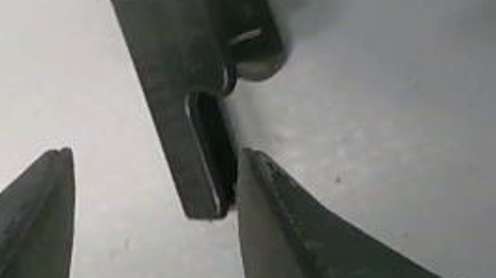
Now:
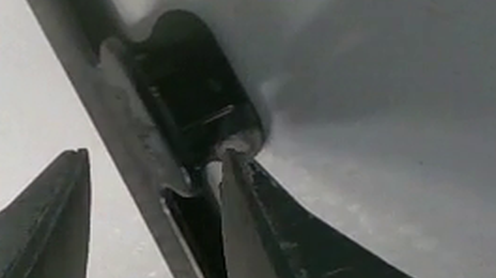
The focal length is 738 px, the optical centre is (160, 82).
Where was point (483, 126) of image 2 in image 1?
[475, 59]
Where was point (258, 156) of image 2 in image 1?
[274, 77]
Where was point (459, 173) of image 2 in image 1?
[448, 97]
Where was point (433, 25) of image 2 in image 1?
out of view
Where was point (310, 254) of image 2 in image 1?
on the gripper
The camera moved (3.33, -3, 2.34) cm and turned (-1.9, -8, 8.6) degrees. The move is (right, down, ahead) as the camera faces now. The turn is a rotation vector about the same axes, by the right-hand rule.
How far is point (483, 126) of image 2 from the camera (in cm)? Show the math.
Same point in image 1: (475, 59)
Lens distortion: small
Without the rotation = (475, 59) rotated by (1.9, 8, -8.6) degrees = (596, -27)
Disparity in y = -27 - 126 = -153 px
Pixels from centre = -27 - 82 = -109 px
Depth = (focal length * move down - pixels from centre * move ahead) / disparity = (738 * (-3) - (-109) * 2.34) / (-153) = (-2214 - (-255.06)) / (-153) = -1958.94 / (-153) = 12.8 cm
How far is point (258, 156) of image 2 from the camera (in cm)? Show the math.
Same point in image 1: (274, 77)
Lens distortion: small
Without the rotation = (274, 77) rotated by (1.9, 8, -8.6) degrees = (378, 27)
Disparity in y = 27 - 156 = -129 px
Pixels from centre = 27 - 82 = -55 px
Depth = (focal length * move down - pixels from centre * move ahead) / disparity = (738 * (-3) - (-55) * 2.34) / (-129) = (-2214 - (-128.7)) / (-129) = -2085.3 / (-129) = 16.2 cm
